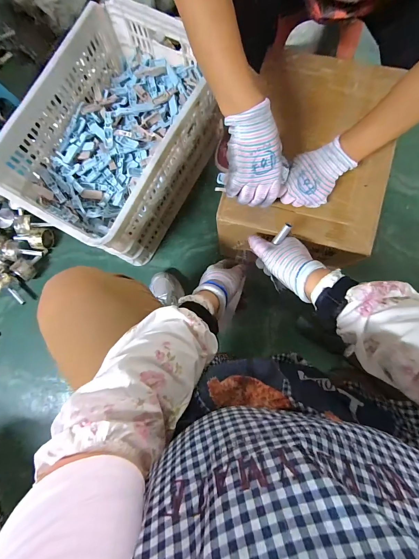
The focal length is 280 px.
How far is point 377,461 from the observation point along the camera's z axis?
0.216m

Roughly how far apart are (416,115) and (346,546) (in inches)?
21.07

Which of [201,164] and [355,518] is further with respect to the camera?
[201,164]

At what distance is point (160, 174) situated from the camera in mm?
639

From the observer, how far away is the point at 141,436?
26.8cm

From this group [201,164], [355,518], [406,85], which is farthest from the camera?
[201,164]

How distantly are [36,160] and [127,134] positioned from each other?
0.250 metres

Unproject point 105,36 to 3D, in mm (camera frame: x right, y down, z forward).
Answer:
(-281, -659, 700)

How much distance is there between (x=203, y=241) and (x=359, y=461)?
718mm

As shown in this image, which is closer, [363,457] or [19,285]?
[363,457]

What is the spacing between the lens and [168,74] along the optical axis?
719 millimetres

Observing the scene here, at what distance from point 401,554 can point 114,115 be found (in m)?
0.906

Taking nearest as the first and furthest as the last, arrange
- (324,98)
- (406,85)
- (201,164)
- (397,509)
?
(397,509) < (406,85) < (324,98) < (201,164)

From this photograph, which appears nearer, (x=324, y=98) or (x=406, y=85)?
(x=406, y=85)

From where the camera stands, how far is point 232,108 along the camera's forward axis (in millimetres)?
385

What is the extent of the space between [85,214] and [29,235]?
253mm

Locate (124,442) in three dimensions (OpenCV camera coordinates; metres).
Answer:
(-0.078, 0.148, 0.258)

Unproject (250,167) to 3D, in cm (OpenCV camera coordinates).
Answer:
(6.2, -17.2, 41.2)

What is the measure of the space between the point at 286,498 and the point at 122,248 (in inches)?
23.01

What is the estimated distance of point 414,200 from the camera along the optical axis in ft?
2.950

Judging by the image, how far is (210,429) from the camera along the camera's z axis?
0.795ft

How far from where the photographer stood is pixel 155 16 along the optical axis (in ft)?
2.123

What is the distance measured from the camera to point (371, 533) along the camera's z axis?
6.01 inches
